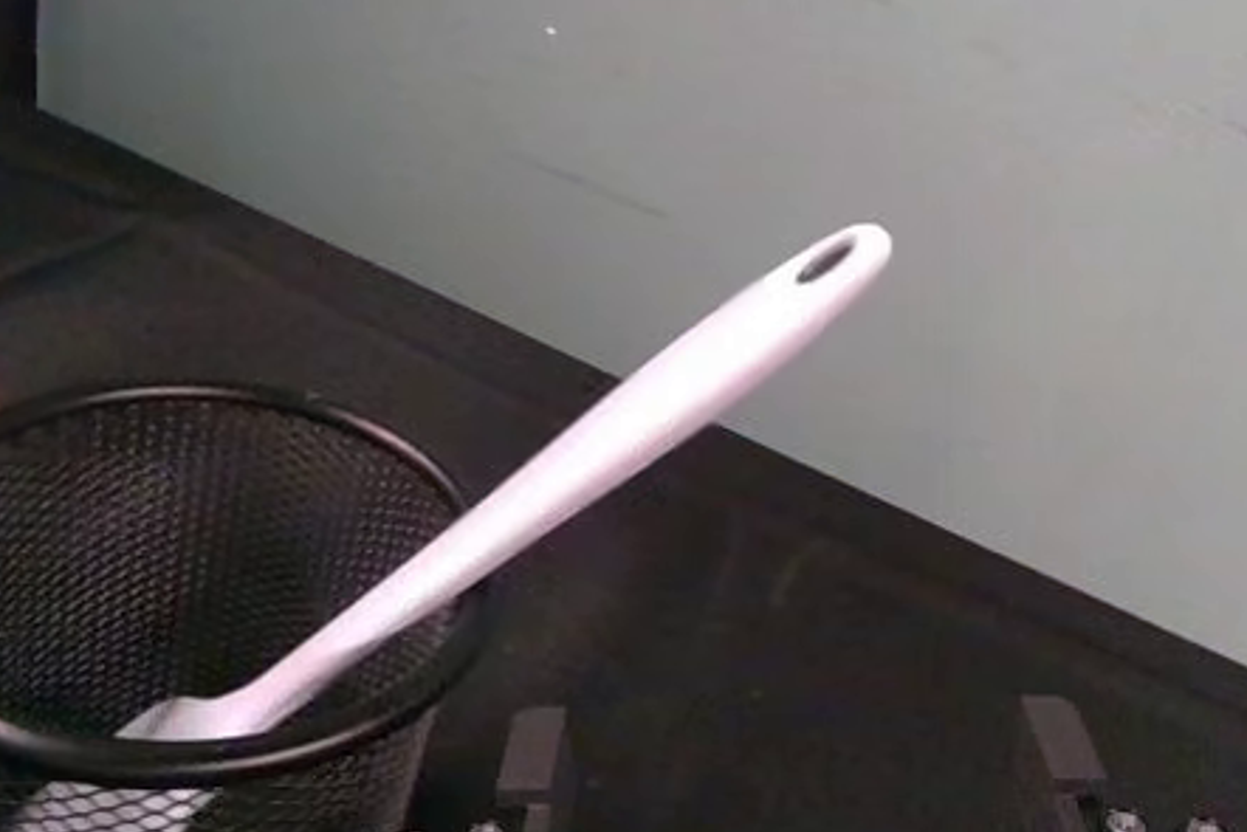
[request] In the real world, how long is the handle at pixel [765, 325]?
Options: 24.2 cm | 13.0 cm
[reply] 13.0 cm
[request] I want to know how far the handle at pixel [765, 325] is from the camera.
Options: 16.6 cm | 9.8 cm
[reply] 16.6 cm
